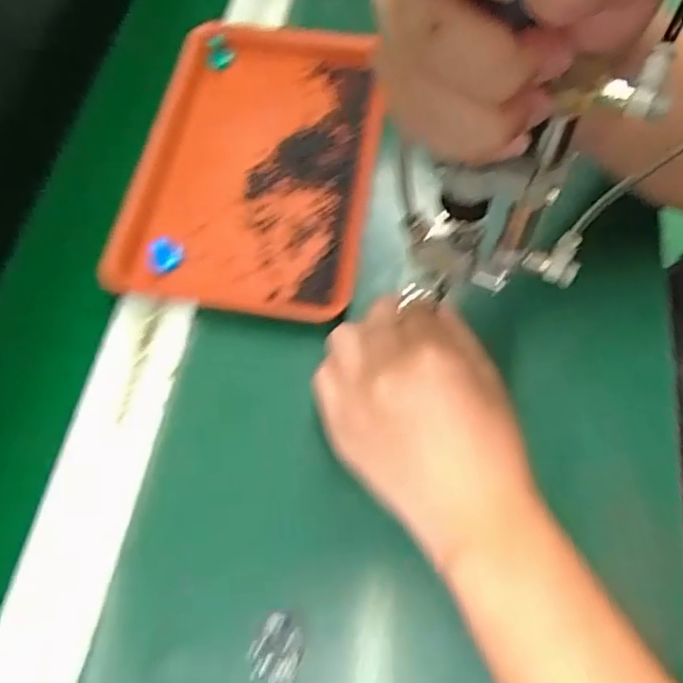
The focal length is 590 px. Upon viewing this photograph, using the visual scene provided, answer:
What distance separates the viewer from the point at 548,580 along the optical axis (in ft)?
0.86

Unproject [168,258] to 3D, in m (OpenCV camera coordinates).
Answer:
(-0.113, -0.055, 0.376)

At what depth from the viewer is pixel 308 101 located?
439mm

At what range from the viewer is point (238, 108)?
442 mm

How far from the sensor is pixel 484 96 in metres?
0.17

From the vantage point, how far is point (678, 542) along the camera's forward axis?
333mm

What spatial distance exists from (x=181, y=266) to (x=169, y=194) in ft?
0.19

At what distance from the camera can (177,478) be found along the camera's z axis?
333 mm

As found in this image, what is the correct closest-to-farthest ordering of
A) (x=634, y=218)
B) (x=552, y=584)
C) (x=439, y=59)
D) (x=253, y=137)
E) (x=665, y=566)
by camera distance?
1. (x=439, y=59)
2. (x=552, y=584)
3. (x=665, y=566)
4. (x=634, y=218)
5. (x=253, y=137)

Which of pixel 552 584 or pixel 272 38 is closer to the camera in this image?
pixel 552 584

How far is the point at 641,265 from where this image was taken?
0.37 meters

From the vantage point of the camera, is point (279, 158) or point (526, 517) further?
point (279, 158)

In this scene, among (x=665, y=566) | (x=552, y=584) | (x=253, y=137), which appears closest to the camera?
(x=552, y=584)

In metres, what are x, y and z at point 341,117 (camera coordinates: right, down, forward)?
(-0.001, -0.168, 0.426)

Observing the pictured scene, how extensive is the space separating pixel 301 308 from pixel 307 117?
0.17 m

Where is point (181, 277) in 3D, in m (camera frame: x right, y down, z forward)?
(-0.103, -0.042, 0.374)

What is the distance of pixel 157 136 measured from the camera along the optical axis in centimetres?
42.4

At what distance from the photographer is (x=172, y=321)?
0.38 m

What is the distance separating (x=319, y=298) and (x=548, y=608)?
0.20 m

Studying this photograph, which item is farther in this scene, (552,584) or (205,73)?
(205,73)

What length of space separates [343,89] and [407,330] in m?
0.23

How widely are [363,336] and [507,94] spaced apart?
162 millimetres

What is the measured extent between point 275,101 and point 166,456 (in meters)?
0.28
